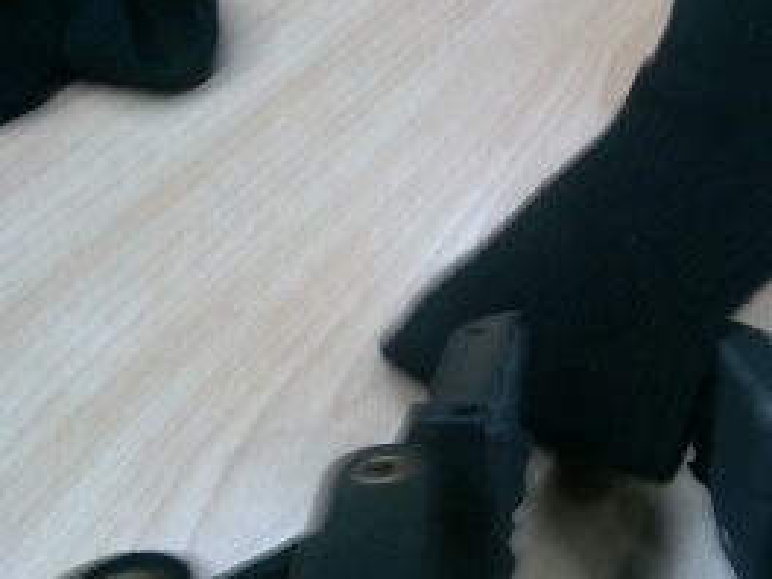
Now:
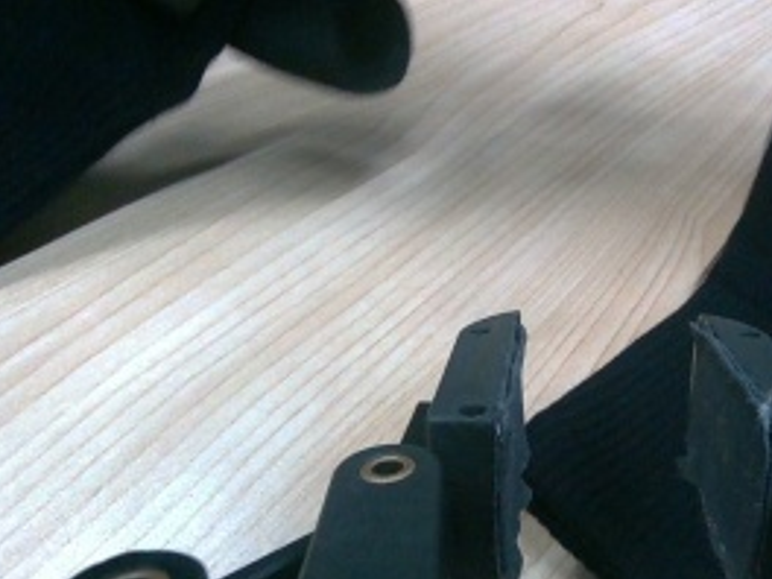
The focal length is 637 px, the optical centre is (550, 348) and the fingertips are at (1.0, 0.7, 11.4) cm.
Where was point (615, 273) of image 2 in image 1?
[496, 119]
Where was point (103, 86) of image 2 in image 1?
out of view
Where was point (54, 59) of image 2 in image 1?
out of view
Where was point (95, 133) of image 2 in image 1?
out of view
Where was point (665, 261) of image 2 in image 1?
[559, 98]
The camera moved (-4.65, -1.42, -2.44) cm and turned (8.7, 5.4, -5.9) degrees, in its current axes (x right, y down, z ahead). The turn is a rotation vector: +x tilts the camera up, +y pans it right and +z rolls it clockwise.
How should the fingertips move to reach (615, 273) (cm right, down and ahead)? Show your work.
Match in image 1: (496, 119)
Lens distortion: small
Without the rotation = (496, 119) rotated by (-8.7, -5.4, 5.9) degrees = (457, 214)
Shift in x = 457 − 615 = -158 px
Pixels from centre = 457 − 550 = -93 px
Depth = (focal length × move right − pixels from centre × move ahead) ÷ shift = (637 × (-4.65) − (-93) × (-2.44)) ÷ (-158) = (-2962.05 − 226.92) ÷ (-158) = -3188.97 ÷ (-158) = 20.2 cm
Right of the camera = (x − centre x) × depth ÷ focal length = (615 − 550) × 20.2 ÷ 637 = 2.1 cm
Down from the camera = (y − centre y) × depth ÷ focal length = (273 − 348) × 20.2 ÷ 637 = -2.4 cm
From the fingertips = (right, down, depth) − fingertips = (2.1, -2.4, 20.2) − (1.0, 0.7, 11.4) = (1.1, -3.1, 8.8) cm
Is that point where the fingertips would close? no
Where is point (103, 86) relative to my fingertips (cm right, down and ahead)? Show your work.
Match in image 1: out of view, so can't triangulate
Depth by eye ≈ 17.4 cm
Right of the camera ≈ -12.3 cm
Down from the camera ≈ -7.3 cm
From the fingertips = (right, down, depth) − fingertips = (-12.3, -7.3, 17.4) − (1.0, 0.7, 11.4) = (-13.3, -8.0, 6.0) cm
Is that point where the fingertips would close? no
